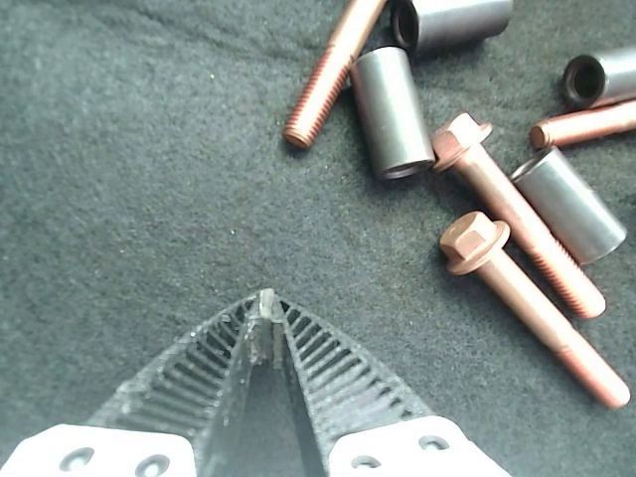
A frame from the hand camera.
Is the spot at pixel <39, 348> more distant from the camera than 2 inches? Reply YES or NO.
Answer:
YES
The spot at pixel <62, 334> closer than 10 inches to the lens? Reply YES or NO.
Answer:
YES
Distance of the spot at pixel <474, 116> from the lens in inches?
Answer:
5.6
How far do you reckon the spot at pixel <62, 334> is from the spot at pixel <39, 348> in inches?
Answer:
0.2
distance camera the spot at pixel <175, 186>
(Unit: inches)
Answer:
4.7
Under 10 inches from the camera, the spot at pixel <32, 342>? Reply YES or NO.
Answer:
YES
Would the spot at pixel <467, 23> be more than 8 inches from the camera in this shot? Reply YES or NO.
Answer:
NO
Guess how far the spot at pixel <91, 207> is from the lens. (Unit: inches)
Answer:
4.5
